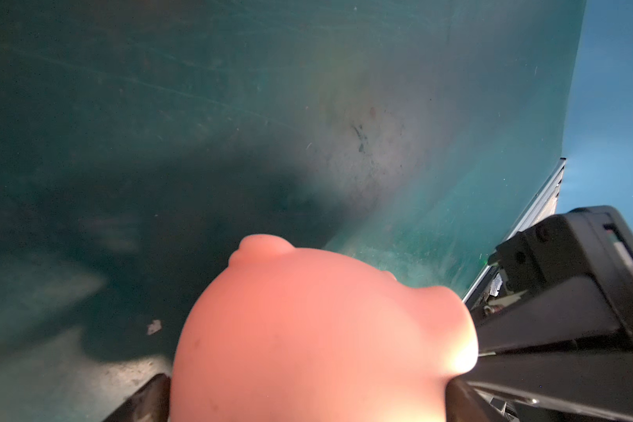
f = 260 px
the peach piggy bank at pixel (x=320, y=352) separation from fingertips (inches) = 1
